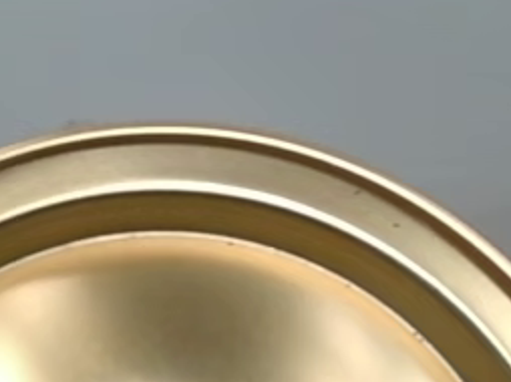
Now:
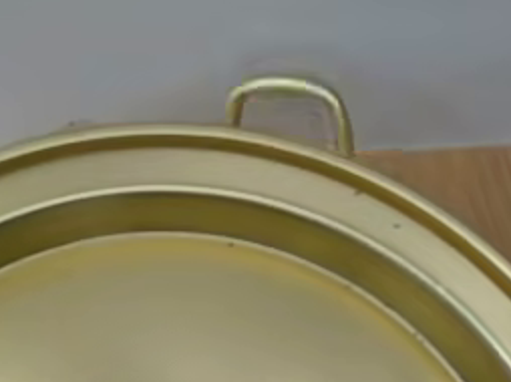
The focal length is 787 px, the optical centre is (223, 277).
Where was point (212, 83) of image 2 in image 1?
hidden
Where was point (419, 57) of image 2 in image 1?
hidden
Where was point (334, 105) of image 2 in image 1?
out of view
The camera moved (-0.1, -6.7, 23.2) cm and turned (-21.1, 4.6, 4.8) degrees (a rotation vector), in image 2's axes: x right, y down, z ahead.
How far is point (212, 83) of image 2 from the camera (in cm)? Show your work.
Same point in image 1: hidden, so can't triangulate
Depth by eye ≈ 35.2 cm
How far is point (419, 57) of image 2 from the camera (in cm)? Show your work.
Same point in image 1: hidden, so can't triangulate
Depth by eye ≈ 32.9 cm
